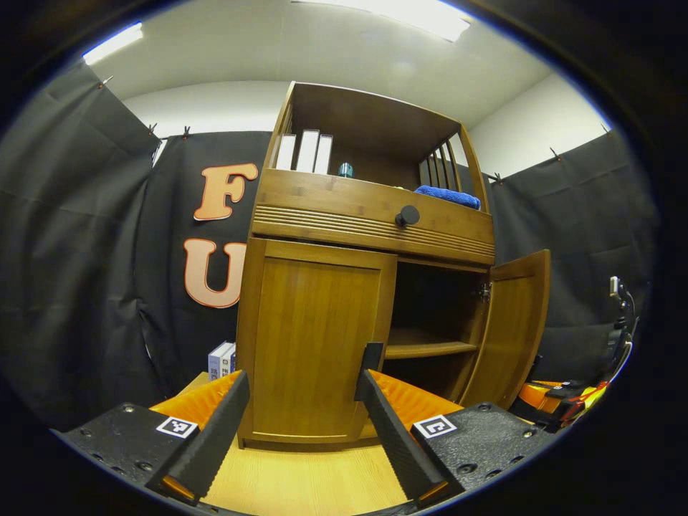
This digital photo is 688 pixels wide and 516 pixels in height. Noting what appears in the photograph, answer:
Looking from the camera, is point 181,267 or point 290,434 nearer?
point 290,434

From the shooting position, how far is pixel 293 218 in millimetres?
398

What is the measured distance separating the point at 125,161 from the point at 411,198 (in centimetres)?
115.7

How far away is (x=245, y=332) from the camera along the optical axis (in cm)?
35.3

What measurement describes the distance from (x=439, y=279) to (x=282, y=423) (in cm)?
64.8

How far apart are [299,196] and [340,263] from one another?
16.0 centimetres

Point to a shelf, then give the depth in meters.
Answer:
(423, 350), 0.462 meters

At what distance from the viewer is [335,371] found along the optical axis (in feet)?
1.281

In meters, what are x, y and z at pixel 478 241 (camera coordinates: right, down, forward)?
(0.328, -0.044, 0.488)

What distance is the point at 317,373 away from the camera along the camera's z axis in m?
0.381

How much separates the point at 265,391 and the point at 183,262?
779mm

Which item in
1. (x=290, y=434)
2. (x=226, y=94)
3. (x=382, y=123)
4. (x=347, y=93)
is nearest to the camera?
(x=290, y=434)

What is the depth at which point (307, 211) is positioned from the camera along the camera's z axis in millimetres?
407

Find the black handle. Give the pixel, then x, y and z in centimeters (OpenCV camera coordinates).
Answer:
(371, 355), at (5.5, 19.8, 37.8)

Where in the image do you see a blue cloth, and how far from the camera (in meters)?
[449,195], 0.520 meters

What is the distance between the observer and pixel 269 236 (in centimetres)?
39.0

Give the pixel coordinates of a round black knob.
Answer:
(406, 214)

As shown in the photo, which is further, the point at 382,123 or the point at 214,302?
the point at 214,302

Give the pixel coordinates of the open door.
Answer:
[513,330]

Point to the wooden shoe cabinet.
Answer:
(365, 214)

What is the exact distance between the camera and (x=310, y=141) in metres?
0.505

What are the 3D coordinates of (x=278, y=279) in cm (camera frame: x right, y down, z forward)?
(-11.2, 4.3, 37.9)

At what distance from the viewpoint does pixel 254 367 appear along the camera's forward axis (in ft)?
1.152
